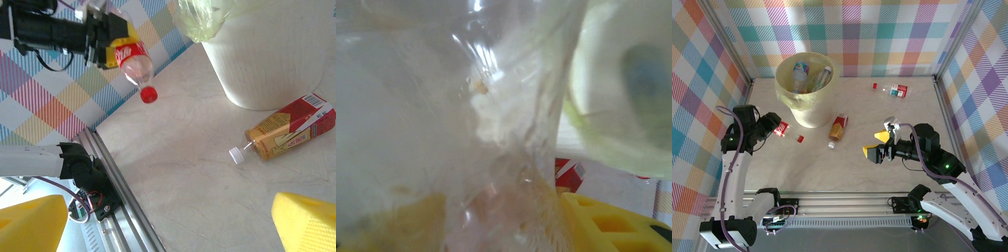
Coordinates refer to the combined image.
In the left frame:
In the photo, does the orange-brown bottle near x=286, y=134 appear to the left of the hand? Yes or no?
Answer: no
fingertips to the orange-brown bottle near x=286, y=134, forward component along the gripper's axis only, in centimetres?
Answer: For the fingertips to be even with the orange-brown bottle near x=286, y=134, the arm must advance 24.0cm.
